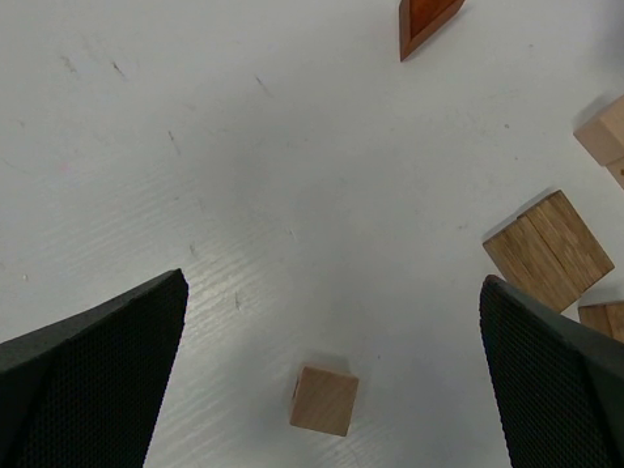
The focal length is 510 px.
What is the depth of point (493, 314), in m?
0.134
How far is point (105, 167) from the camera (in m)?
0.296
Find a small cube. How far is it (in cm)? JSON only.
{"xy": [323, 392], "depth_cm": 26.3}
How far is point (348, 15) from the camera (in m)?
0.338
